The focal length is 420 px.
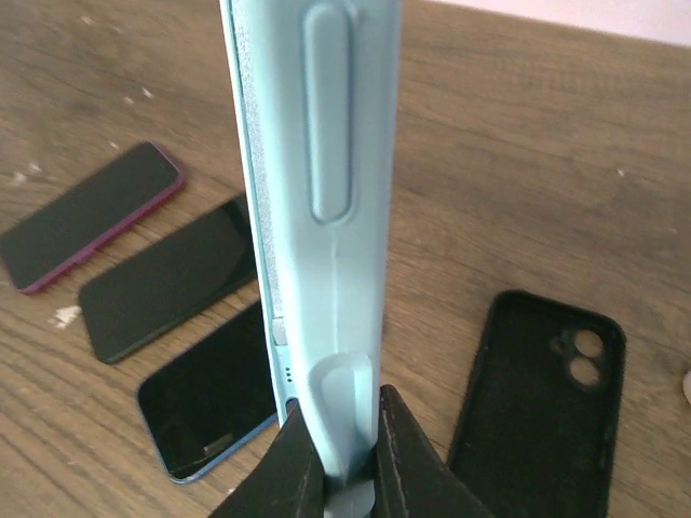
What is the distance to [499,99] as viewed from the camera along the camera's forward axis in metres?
0.359

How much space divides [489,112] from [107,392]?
354 mm

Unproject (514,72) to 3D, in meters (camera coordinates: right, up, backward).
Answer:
(0.153, 0.167, -0.374)

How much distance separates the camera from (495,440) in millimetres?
226

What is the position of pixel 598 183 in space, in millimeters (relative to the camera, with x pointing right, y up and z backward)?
(186, 55, -305)

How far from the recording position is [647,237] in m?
0.279

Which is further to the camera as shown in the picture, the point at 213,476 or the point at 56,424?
the point at 56,424

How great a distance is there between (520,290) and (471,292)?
0.100 feet

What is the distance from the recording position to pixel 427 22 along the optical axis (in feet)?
1.398

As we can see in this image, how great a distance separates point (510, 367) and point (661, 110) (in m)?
0.256

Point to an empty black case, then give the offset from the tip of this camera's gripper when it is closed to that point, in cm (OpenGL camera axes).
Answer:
(540, 399), offset (10.9, -4.4, -13.9)

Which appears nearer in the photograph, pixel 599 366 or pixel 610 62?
pixel 599 366

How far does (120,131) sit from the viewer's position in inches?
15.40

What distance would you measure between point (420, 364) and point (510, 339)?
56mm

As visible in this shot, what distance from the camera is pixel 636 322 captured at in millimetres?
252

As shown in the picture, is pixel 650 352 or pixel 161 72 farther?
pixel 161 72

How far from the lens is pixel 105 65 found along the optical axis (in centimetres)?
44.9

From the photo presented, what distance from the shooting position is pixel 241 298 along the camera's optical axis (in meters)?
0.288
